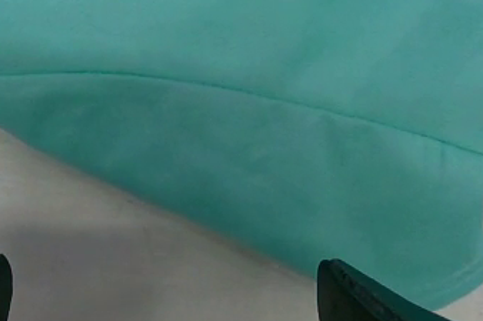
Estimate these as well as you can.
Locate a mint-teal t-shirt and estimate the distance from the camera (inches). x=273, y=40, 6.9 inches
